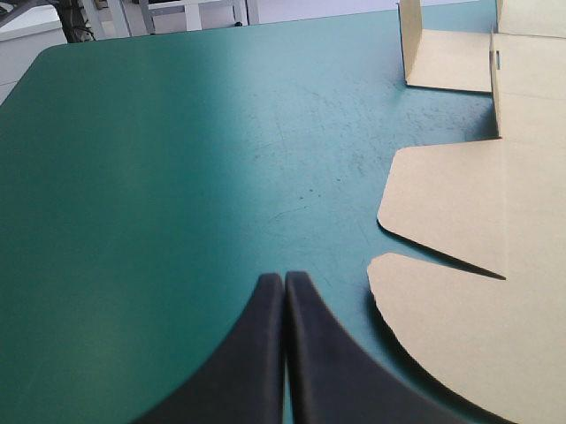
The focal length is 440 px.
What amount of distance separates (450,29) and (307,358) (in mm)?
684

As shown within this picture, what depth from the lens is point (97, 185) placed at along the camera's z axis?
43.1cm

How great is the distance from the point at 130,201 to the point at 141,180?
0.101 feet

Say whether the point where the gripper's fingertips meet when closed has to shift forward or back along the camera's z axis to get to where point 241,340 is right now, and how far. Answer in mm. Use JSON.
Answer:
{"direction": "back", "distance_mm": 37}

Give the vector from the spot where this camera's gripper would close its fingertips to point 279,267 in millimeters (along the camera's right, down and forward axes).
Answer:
(-2, 29, 221)

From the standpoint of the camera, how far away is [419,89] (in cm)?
53.3

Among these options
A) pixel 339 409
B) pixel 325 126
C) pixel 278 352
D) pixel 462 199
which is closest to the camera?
pixel 339 409

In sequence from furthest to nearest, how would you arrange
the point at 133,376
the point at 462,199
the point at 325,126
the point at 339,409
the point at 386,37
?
the point at 386,37 > the point at 325,126 > the point at 462,199 > the point at 133,376 > the point at 339,409

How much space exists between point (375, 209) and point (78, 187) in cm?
28.5

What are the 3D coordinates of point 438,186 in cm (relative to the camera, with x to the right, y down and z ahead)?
(14.4, -0.3, 39.8)

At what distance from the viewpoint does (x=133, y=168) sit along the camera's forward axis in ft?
1.471

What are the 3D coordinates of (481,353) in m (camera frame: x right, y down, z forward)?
(0.127, 0.103, 0.278)

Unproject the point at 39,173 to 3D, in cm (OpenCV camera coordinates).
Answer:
(-24.5, -1.7, 45.1)

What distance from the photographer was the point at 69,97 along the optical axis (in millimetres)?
569

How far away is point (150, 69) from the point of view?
2.032 feet

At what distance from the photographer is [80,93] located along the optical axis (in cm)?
57.7

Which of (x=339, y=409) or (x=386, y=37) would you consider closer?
(x=339, y=409)

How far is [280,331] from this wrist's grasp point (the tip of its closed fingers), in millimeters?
29

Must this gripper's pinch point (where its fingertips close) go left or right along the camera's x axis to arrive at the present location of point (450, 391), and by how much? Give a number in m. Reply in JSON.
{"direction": "right", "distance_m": 0.100}

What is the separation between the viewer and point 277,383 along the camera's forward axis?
7.1cm

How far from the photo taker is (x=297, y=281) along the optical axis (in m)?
0.110

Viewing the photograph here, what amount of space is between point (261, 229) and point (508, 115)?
0.304m

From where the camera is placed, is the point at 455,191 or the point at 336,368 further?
the point at 455,191

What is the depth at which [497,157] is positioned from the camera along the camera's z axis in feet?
1.389

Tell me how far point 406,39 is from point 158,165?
339 mm

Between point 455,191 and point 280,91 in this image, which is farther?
point 280,91

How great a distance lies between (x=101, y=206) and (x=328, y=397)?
38.5 centimetres
